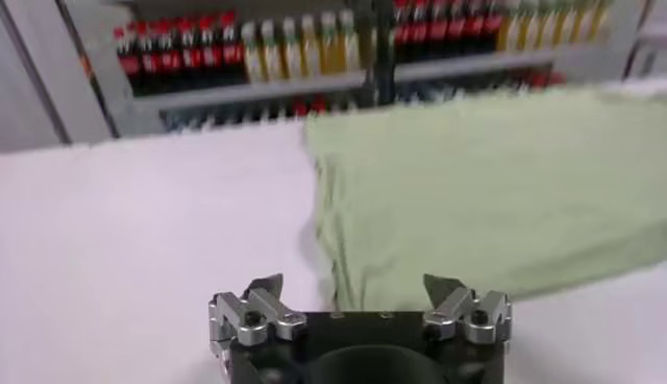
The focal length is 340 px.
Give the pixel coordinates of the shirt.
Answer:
[490,177]

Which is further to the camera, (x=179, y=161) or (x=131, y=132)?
(x=131, y=132)

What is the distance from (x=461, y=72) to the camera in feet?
4.236

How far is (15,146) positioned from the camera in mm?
1886

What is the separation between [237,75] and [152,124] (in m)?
0.393

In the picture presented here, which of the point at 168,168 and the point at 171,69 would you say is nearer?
the point at 168,168

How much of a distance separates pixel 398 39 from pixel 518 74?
0.534 metres

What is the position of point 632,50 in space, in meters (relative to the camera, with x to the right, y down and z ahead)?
(1.153, -0.566, 1.318)

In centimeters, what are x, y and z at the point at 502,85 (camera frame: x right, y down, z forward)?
(67.1, -44.5, 135.4)

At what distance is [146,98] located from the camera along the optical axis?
3.960ft

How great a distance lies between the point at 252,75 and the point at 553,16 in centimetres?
110.2

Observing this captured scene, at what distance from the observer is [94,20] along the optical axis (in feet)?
3.575

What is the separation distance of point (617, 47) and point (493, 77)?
1.633 feet

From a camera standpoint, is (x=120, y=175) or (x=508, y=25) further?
(x=508, y=25)

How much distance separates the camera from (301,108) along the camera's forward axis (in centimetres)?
133.3

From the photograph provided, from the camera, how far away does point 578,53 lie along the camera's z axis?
1316 mm

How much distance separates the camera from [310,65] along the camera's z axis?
122.1 centimetres

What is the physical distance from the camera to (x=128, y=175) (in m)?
0.437
